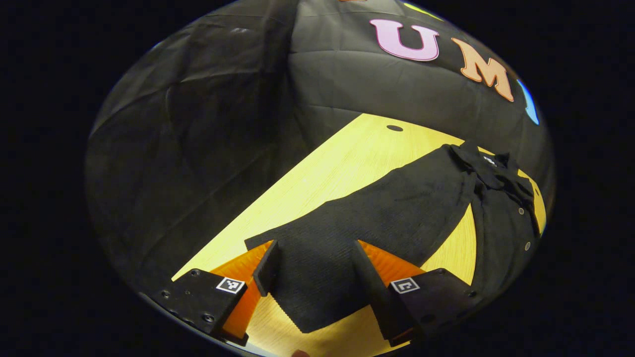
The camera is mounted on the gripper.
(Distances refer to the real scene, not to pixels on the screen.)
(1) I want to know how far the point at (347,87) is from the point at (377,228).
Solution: 688 millimetres
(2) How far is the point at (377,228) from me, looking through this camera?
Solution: 144 millimetres
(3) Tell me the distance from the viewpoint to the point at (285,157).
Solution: 724 millimetres
